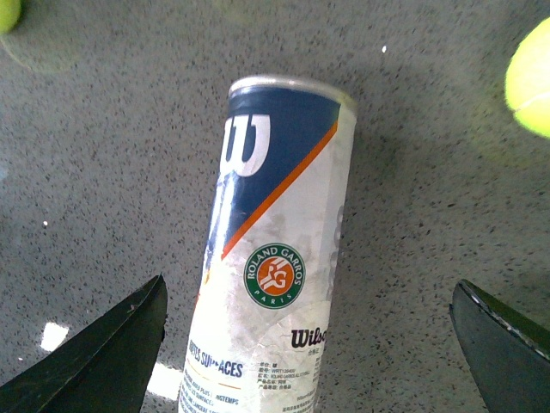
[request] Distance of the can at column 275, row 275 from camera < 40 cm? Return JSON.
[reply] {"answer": true}
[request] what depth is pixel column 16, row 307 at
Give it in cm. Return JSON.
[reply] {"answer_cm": 27.8}
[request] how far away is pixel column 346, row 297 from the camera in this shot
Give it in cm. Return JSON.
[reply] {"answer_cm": 21.7}
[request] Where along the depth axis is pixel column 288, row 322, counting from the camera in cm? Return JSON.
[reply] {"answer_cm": 16.0}
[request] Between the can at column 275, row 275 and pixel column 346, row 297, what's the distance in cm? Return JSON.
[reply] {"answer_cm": 7.8}
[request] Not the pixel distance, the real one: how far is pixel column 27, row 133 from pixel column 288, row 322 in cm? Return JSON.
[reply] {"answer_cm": 28.3}
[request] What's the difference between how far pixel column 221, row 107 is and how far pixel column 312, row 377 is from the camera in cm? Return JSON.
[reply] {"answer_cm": 7.9}
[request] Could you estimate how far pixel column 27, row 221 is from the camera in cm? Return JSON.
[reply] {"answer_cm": 28.3}
